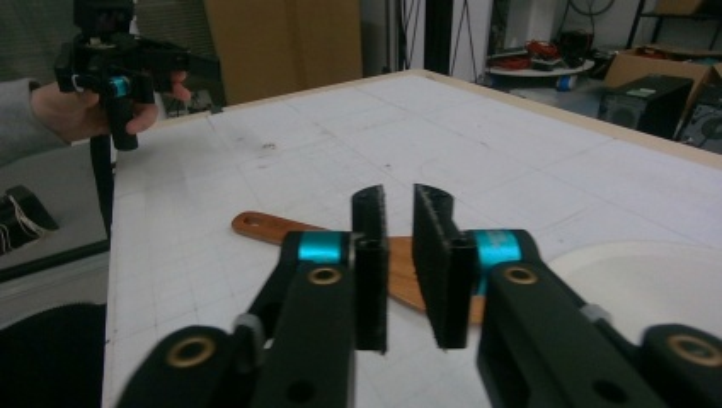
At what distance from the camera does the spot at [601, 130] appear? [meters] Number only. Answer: 0.433
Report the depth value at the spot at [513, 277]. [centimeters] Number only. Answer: 6.2
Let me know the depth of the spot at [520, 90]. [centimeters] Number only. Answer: 261.4
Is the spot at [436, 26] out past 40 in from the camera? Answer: yes
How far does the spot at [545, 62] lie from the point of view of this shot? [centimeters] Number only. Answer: 256.2
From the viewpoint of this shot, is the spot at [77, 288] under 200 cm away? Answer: yes
